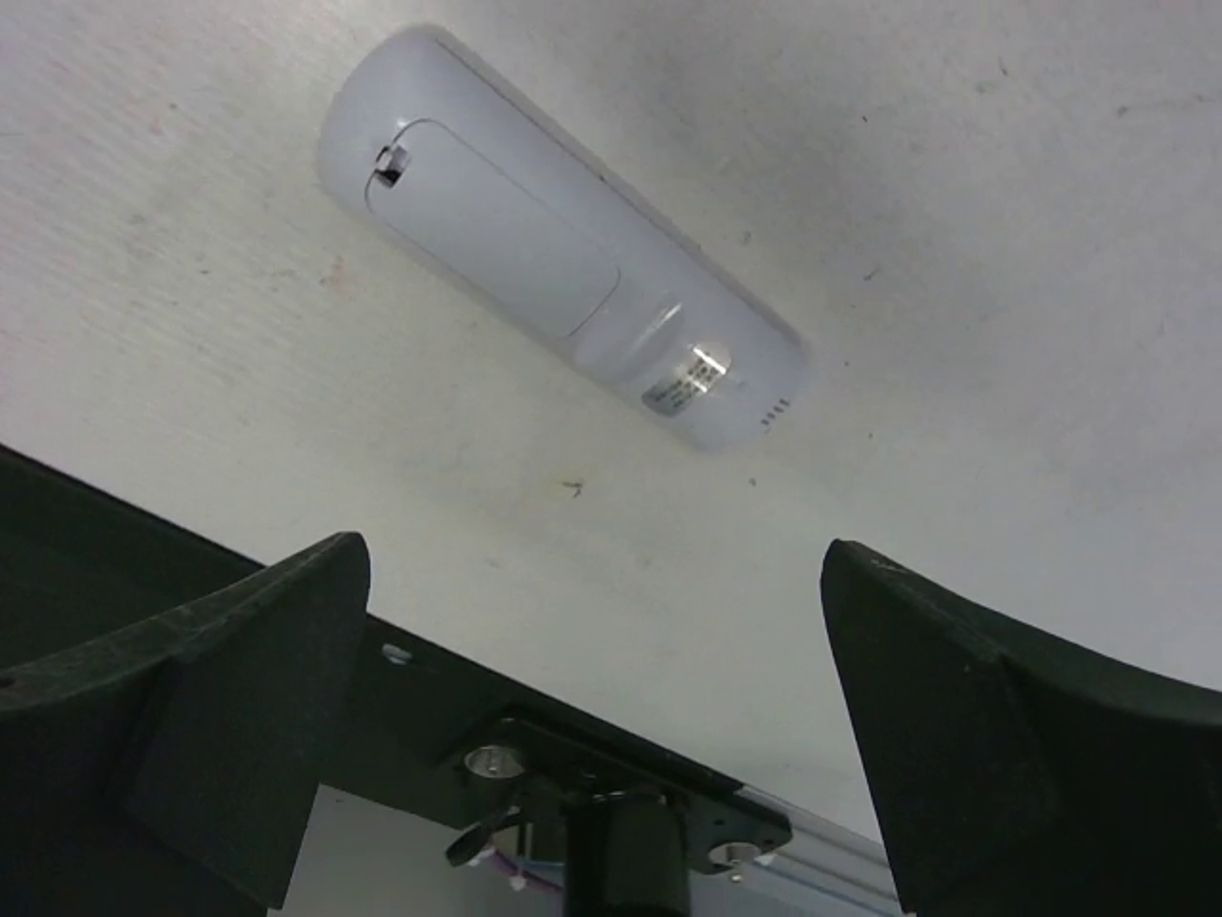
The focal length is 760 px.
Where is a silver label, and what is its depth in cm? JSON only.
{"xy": [707, 367], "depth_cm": 20.4}
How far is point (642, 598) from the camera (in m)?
0.30
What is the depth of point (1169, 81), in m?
0.18
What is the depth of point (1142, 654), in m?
0.32
